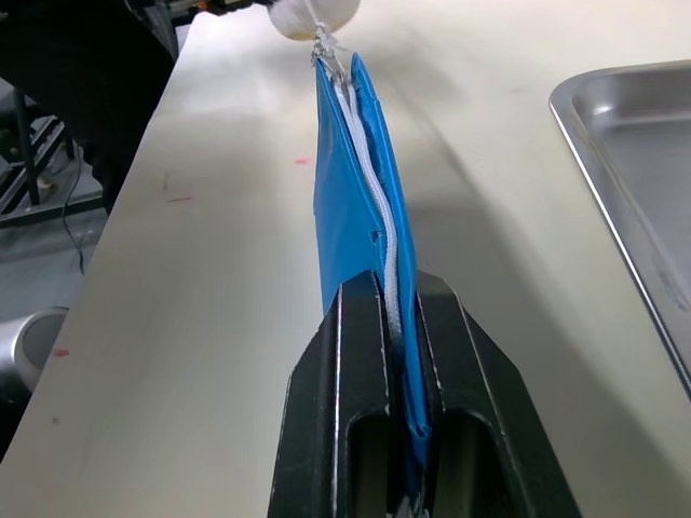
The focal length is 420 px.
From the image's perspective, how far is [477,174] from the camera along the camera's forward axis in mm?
224

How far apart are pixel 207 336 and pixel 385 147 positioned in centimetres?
11.2

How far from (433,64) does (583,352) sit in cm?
27.6

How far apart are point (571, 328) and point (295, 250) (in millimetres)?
120

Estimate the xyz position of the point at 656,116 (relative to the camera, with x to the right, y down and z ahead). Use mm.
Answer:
(175, -79, 238)

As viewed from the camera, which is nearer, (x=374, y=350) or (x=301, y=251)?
(x=374, y=350)

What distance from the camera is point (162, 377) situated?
165 mm

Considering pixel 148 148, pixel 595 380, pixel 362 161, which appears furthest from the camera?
pixel 148 148

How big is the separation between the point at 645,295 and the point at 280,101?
11.16 inches

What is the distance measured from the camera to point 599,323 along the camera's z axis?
150 millimetres

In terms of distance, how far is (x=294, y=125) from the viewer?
0.996ft

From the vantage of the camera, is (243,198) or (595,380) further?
(243,198)

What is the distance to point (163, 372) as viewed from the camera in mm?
166

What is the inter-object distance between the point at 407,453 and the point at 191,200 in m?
0.23

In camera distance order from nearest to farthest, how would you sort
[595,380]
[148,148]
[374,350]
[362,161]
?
[374,350]
[362,161]
[595,380]
[148,148]

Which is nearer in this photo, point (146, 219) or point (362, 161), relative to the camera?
point (362, 161)

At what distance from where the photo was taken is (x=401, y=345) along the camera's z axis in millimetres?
69

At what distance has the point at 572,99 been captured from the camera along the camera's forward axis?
243 millimetres

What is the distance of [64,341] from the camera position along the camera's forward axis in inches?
7.48

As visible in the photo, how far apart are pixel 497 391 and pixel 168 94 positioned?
428 mm

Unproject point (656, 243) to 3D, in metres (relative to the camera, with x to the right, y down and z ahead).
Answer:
(0.125, -0.005, 0.171)

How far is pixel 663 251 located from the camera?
0.17 metres

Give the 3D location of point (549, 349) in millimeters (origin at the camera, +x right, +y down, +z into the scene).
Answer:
(69, 32, 146)
